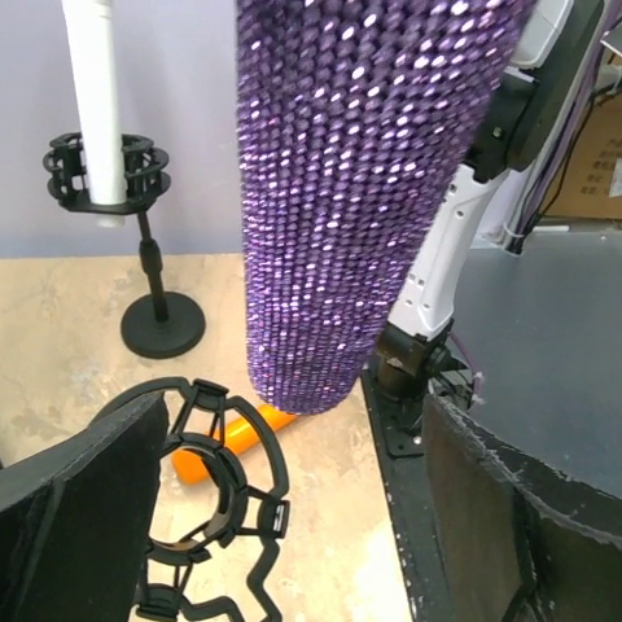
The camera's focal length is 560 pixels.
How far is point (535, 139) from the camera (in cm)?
40.8
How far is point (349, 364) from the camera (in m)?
0.148
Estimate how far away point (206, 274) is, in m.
0.829
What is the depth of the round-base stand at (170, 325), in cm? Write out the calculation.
Actual span ≈ 11.0 cm
Edge pixels: (121, 325), (205, 325)
Span in pixels = 205 - 121 = 84 px
Distance = focal length · actual span / span in pixels = 560 · 11.0 / 84 = 73.3 cm
